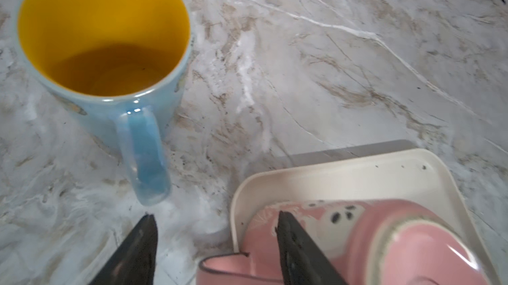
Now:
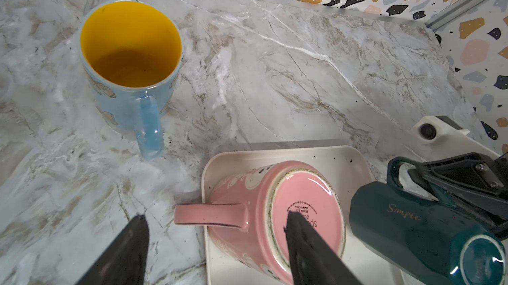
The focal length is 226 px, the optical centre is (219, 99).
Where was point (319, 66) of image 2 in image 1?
[367, 46]
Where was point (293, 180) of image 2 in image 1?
[405, 242]
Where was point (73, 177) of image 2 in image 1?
[52, 226]
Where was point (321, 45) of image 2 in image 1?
[365, 20]
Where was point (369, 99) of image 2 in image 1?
[433, 83]
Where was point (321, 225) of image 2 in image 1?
out of view
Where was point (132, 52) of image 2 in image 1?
[124, 44]
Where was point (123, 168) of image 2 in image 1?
[122, 206]
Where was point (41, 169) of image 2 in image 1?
[6, 219]
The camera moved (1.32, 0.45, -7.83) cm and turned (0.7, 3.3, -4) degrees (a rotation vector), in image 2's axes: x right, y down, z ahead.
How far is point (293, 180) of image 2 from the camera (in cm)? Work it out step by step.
Same point in image 1: (405, 242)
Lens distortion: small, but non-square pixels can throw off triangulation
Depth ≈ 18.3 cm
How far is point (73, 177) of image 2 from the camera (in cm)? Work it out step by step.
Same point in image 1: (52, 226)
Lens distortion: small, but non-square pixels can throw off triangulation
Depth ≈ 23.9 cm
